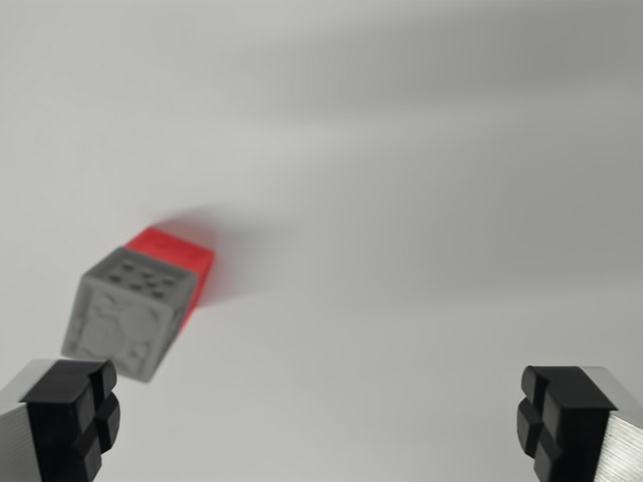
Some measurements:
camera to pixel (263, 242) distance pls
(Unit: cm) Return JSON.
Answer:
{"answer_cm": 39.2}
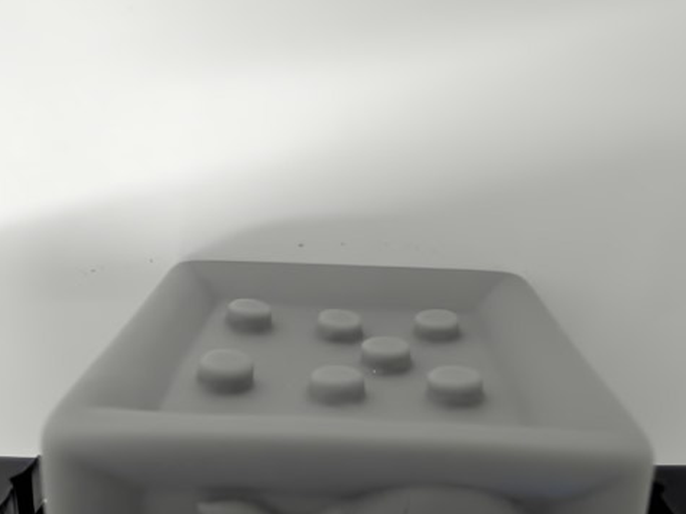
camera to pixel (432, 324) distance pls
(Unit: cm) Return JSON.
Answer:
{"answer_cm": 9.4}
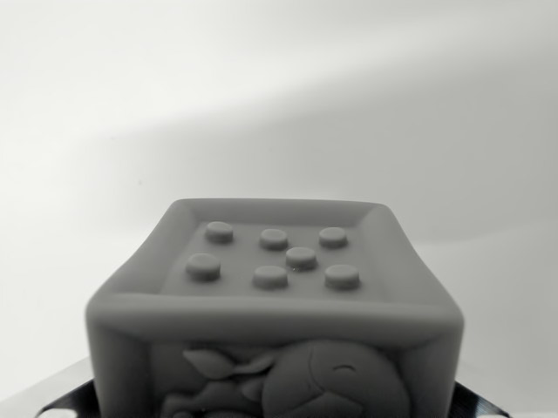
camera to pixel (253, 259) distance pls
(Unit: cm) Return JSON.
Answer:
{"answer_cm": 8.4}
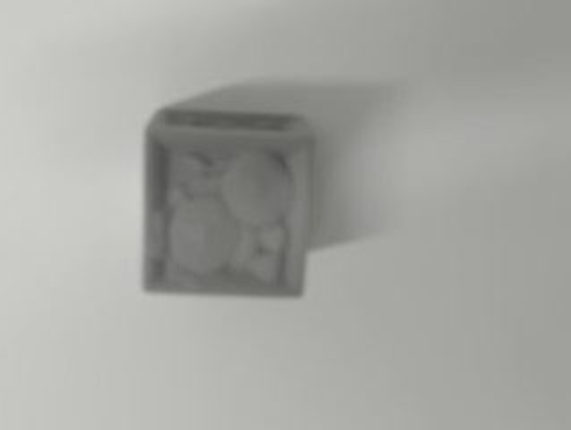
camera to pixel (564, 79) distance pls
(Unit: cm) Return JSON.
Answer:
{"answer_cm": 34.1}
